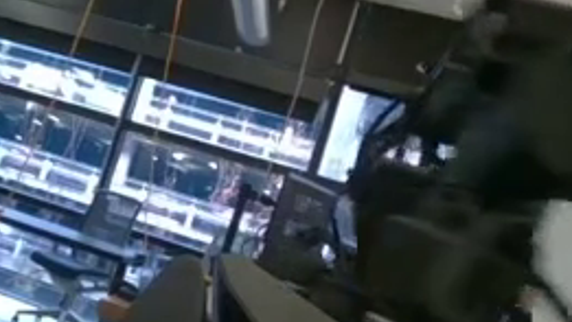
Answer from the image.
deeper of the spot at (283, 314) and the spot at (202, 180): The spot at (202, 180).
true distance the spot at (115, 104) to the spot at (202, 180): 0.79 meters.
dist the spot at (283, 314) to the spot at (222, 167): 4.61 meters.
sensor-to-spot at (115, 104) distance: 4.70 meters.
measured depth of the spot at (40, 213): 4.60 meters.
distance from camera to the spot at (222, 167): 4.67 meters.
